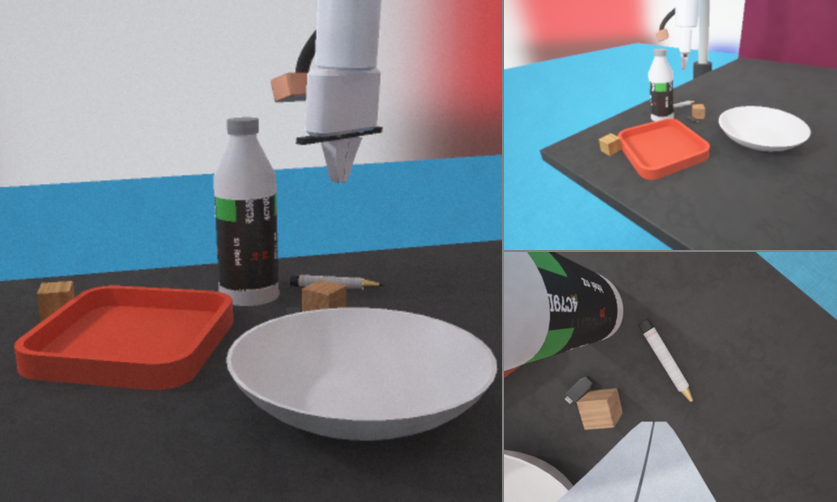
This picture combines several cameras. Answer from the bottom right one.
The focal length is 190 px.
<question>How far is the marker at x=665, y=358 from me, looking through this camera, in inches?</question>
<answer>~7.0in</answer>
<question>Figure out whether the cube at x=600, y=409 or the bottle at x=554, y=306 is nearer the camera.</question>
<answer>the bottle</answer>
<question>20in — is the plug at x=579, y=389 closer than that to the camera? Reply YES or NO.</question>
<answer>YES</answer>
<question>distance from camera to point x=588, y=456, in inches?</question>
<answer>~9.1in</answer>
